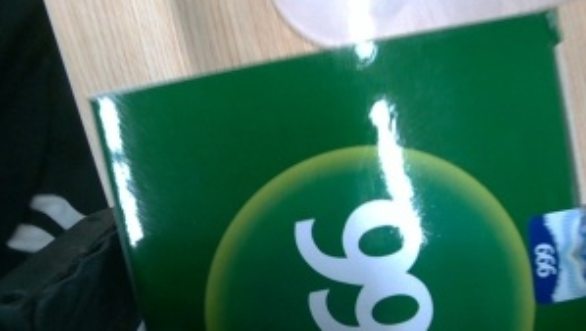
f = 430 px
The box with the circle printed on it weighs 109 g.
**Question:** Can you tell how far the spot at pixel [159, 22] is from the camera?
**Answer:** 15.1 cm

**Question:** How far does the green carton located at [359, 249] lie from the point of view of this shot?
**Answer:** 7.3 cm

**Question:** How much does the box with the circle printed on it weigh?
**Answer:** The box weighs 109 g.

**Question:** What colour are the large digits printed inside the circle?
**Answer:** The large digits are white.

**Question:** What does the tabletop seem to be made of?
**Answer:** Light wood or wood laminate

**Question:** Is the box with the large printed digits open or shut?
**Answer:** Shut

